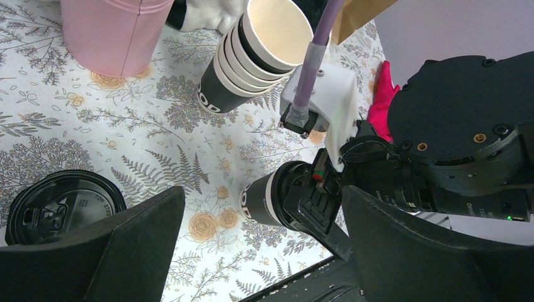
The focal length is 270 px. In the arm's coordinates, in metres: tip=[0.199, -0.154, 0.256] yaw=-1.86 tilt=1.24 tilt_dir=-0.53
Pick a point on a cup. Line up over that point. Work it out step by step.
Cup: at (221, 97)
Spot straight below the gripper: (157, 214)
Gap right in the image ≈ 0.050 m
Gap up in the image ≈ 0.152 m
Image right, in the arm's axes = (cos(yaw), sin(yaw)) = (cos(-1.86), sin(-1.86)) = (-0.285, -0.958)
Image up, in the arm's axes = (-sin(yaw), cos(yaw)) = (0.958, -0.285)
Move = gap right * image right + gap up * image up = 0.050 * (-0.285, -0.958) + 0.152 * (0.958, -0.285) = (0.131, -0.091) m
Goal = tip + move = (0.199, -0.154) + (0.131, -0.091) = (0.330, -0.245) m
Length of the move = sqrt(0.131^2 + (-0.091)^2) = 0.160 m
Already lined up (within 0.02 m)? 0.160 >= 0.02, so no
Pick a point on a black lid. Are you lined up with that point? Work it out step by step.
Black lid: at (75, 197)
Spot straight below the gripper: (157, 214)
Gap right in the image ≈ -0.090 m
Gap up in the image ≈ 0.009 m
Image right, in the arm's axes = (cos(yaw), sin(yaw)) = (cos(-1.86), sin(-1.86)) = (-0.285, -0.958)
Image up, in the arm's axes = (-sin(yaw), cos(yaw)) = (0.958, -0.285)
Move = gap right * image right + gap up * image up = -0.090 * (-0.285, -0.958) + 0.009 * (0.958, -0.285) = (0.034, 0.084) m
Goal = tip + move = (0.199, -0.154) + (0.034, 0.084) = (0.233, -0.070) m
Length of the move = sqrt(0.034^2 + 0.084^2) = 0.091 m
Lined up (within 0.02 m)? 0.091 >= 0.02, so no
